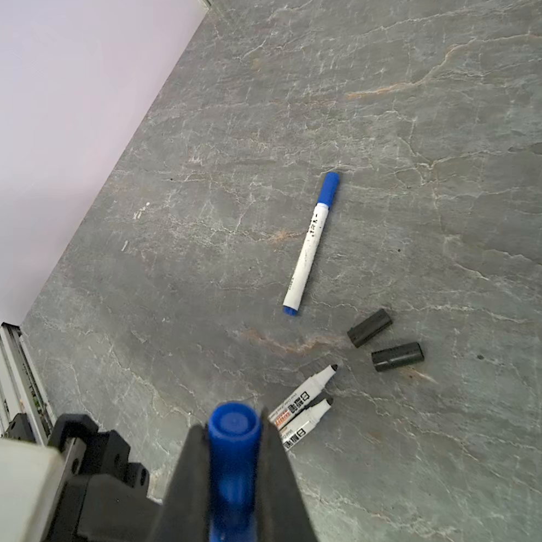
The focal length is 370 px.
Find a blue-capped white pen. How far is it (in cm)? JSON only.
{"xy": [312, 244], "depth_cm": 34.9}
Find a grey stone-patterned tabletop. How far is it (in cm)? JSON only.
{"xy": [494, 147], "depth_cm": 29.7}
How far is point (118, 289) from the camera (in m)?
0.525
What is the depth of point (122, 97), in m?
0.683
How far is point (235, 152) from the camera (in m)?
0.489
